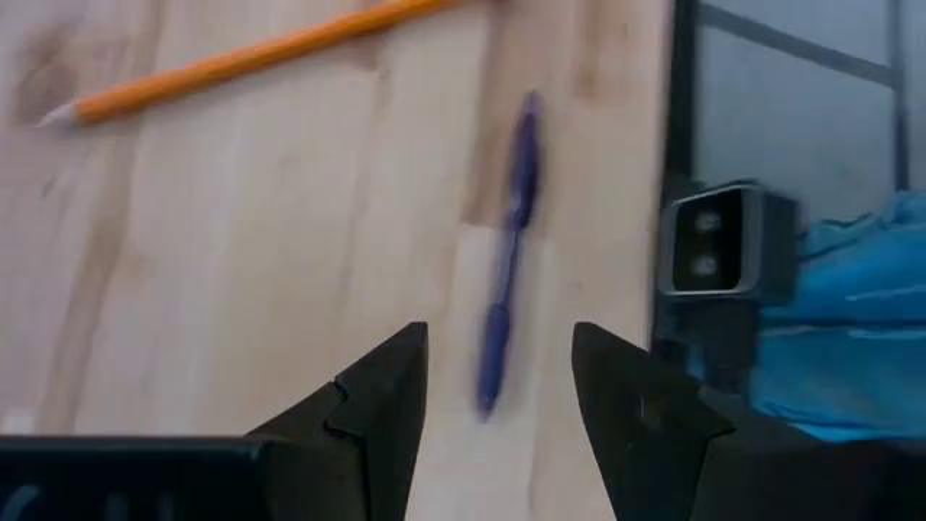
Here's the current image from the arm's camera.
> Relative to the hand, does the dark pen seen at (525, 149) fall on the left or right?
Right.
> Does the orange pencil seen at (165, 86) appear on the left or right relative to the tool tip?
Left.
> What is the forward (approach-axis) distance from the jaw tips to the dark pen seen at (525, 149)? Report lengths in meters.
0.117 m.
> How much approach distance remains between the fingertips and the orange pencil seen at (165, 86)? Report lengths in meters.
0.087 m.
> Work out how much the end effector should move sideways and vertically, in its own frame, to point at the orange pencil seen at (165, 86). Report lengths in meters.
0.121 m left and 0.059 m up.
